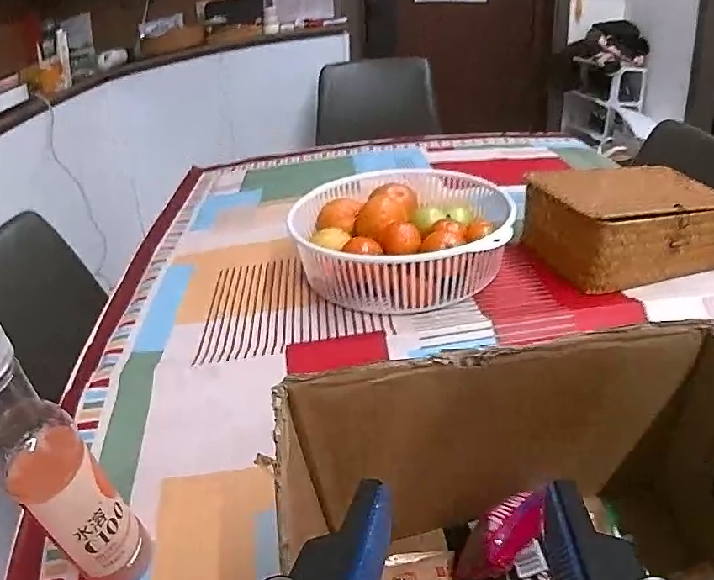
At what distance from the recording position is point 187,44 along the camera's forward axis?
5.836 feet

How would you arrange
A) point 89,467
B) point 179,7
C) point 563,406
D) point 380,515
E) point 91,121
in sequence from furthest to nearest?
1. point 179,7
2. point 91,121
3. point 89,467
4. point 563,406
5. point 380,515

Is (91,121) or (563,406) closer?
(563,406)

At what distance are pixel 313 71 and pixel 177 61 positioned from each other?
1.684ft

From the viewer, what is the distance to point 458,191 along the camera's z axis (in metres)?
0.67

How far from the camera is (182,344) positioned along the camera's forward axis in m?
0.53

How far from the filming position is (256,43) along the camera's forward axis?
173.1 centimetres

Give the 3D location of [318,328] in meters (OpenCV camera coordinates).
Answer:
(-0.040, 0.038, 0.530)

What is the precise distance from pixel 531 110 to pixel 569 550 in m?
2.63

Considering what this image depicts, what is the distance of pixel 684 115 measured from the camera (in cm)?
166.6

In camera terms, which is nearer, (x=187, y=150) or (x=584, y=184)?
(x=584, y=184)

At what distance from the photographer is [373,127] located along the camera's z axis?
1.62 metres

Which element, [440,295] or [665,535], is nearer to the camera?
[665,535]

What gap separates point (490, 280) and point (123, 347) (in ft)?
1.37

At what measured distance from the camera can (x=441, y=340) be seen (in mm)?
486

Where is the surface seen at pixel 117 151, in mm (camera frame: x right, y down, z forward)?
(-908, -529, 1742)

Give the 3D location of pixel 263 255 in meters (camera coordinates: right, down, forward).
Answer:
(-0.127, -0.047, 0.692)

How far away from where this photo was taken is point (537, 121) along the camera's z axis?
237.3 centimetres

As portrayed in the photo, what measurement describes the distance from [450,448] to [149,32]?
211.0 cm

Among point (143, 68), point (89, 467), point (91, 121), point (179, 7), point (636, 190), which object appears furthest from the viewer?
point (179, 7)

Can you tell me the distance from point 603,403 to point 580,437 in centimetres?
2.7

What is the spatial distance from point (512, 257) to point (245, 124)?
152.3 centimetres

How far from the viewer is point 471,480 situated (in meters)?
0.28
